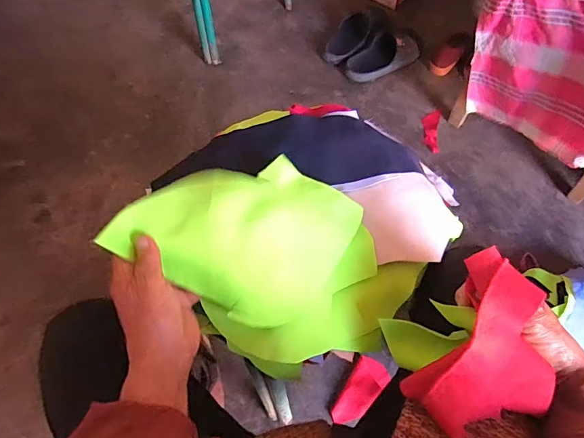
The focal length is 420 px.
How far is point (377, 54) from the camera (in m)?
1.168
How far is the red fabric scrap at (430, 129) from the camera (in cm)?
111.4
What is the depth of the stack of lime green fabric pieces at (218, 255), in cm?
43.2
